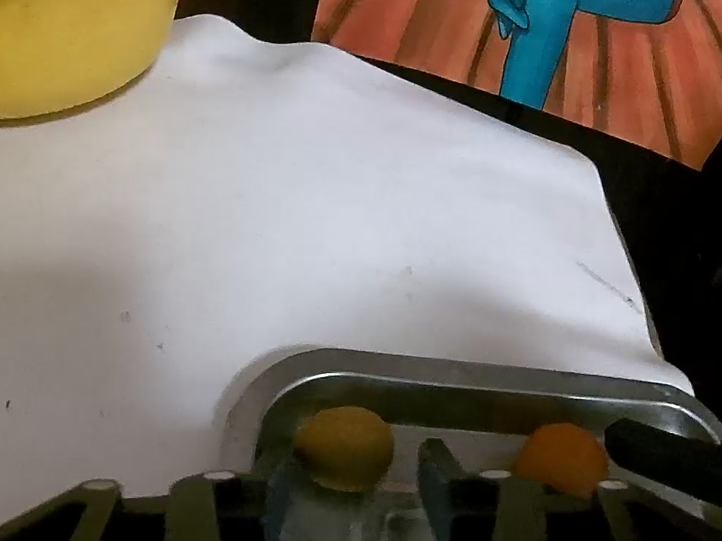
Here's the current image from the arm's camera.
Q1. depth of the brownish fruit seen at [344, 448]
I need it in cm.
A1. 15

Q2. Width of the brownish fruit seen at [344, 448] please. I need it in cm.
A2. 3

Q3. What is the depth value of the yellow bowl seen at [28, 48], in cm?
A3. 21

